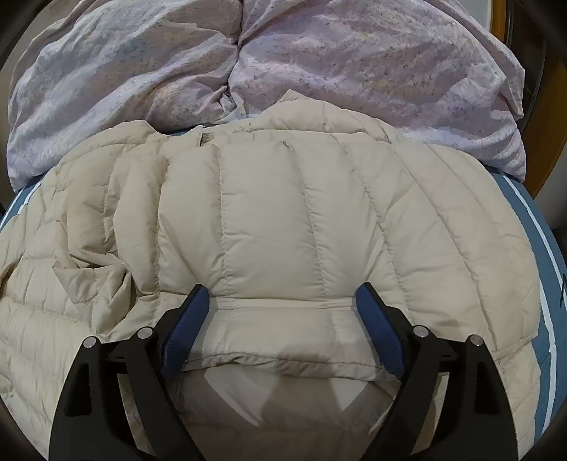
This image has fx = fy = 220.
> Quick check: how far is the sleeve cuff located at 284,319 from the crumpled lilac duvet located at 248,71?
That's roughly 27.1 cm.
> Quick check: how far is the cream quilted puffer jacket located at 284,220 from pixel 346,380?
That's roughly 8.5 cm.
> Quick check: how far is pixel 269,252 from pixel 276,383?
That's roughly 6.3 cm.
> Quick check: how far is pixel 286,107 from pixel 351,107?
That's roughly 8.4 cm.
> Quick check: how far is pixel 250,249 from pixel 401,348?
That's roughly 8.3 cm.
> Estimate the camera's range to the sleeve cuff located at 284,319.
Maybe 9.3 cm.
